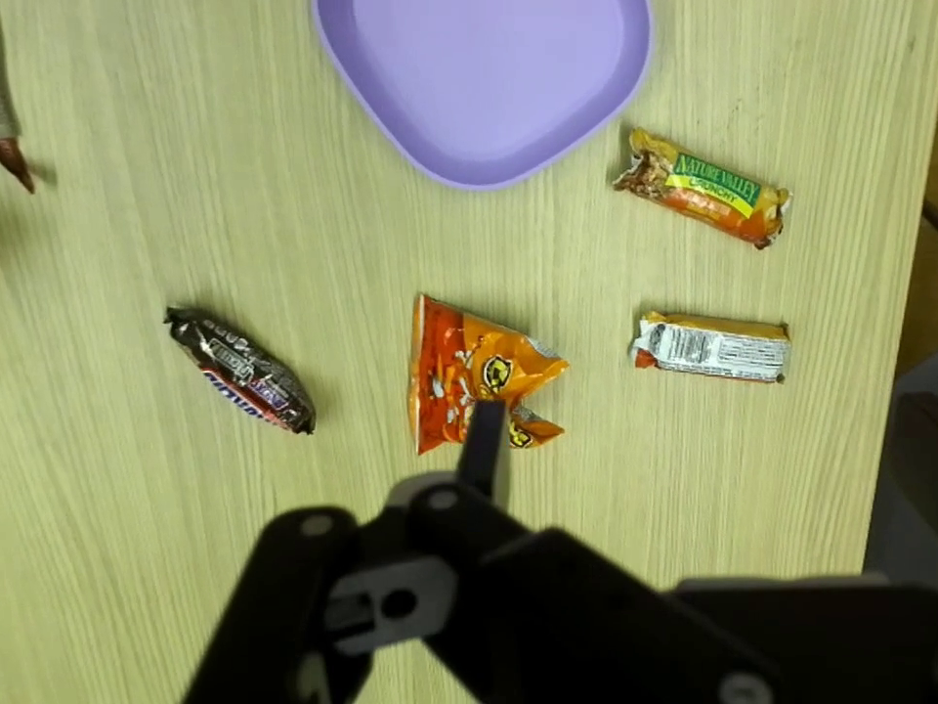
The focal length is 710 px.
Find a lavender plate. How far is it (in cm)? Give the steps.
Location: (489, 79)
Endpoints: (356, 94), (632, 94)
Size in the image = 632 - 356 = 276 px
Actual size: about 17.3 cm
Depth = focal length * actual size / size in the image = 710 * 17.3 / 276 = 44.5 cm
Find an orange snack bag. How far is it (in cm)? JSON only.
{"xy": [480, 363], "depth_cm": 48.6}
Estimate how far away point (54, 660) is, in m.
0.594
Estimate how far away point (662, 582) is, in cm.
64.0
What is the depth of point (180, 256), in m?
0.486
